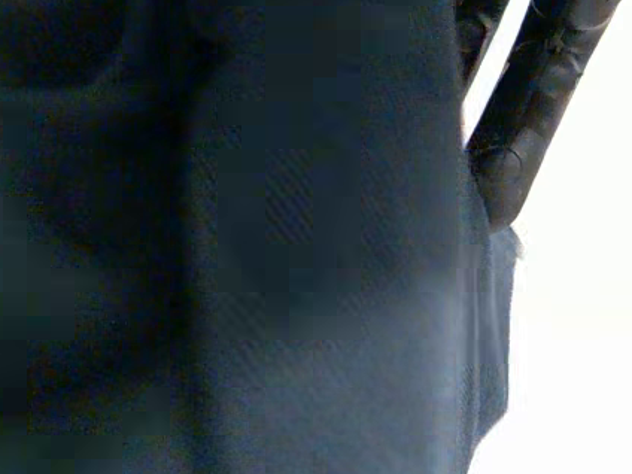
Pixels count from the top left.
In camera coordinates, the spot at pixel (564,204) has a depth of fifty-five centimetres.
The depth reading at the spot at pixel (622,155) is fifty-two centimetres.
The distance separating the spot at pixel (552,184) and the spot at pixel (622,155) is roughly six centimetres.
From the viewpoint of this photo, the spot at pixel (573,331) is forty-eight centimetres away.
